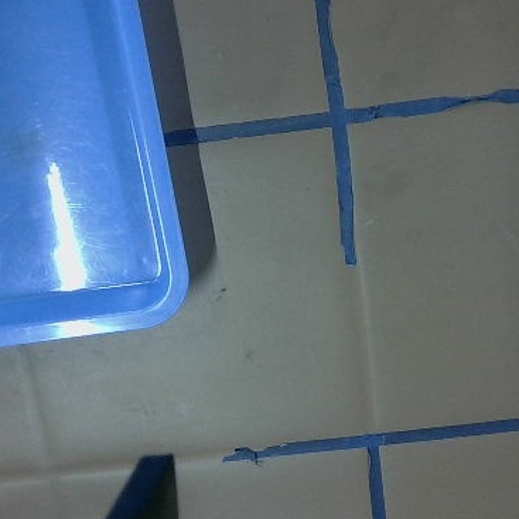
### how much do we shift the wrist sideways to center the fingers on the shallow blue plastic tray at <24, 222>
left: 8.6 in

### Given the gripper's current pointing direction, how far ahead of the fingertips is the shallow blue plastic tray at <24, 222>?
11.6 in

